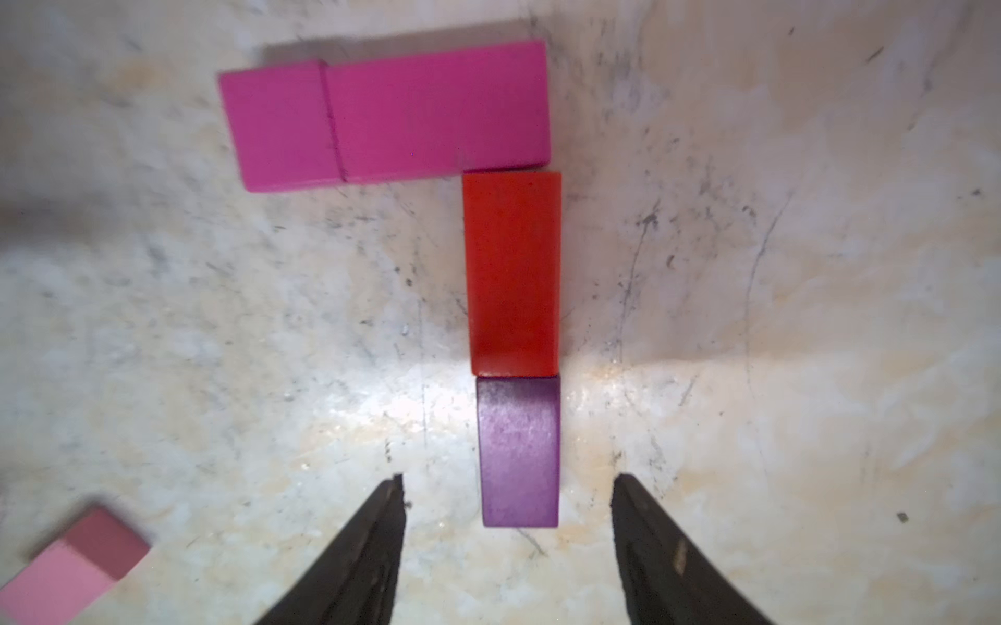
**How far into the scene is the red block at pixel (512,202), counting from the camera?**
0.105 m

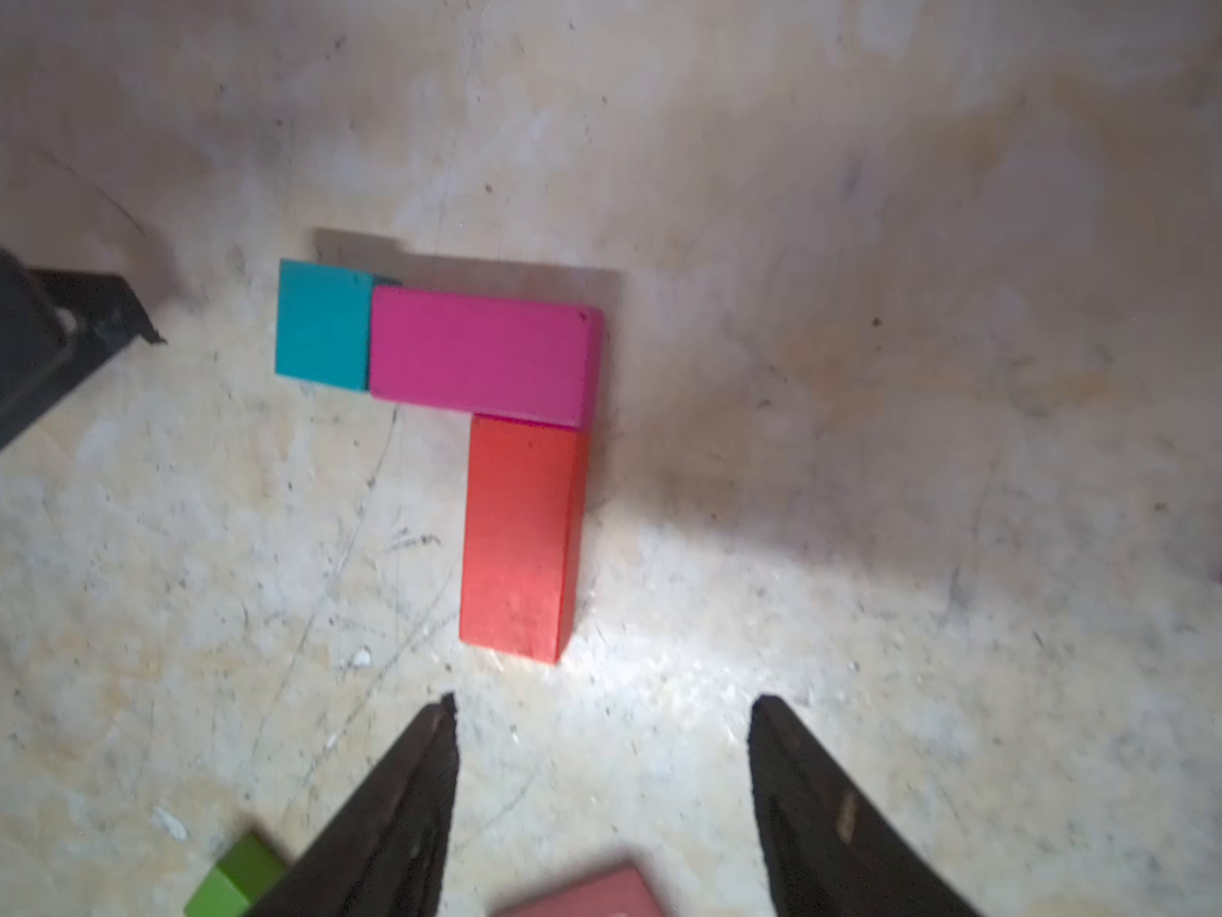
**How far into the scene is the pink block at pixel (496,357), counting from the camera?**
0.134 m

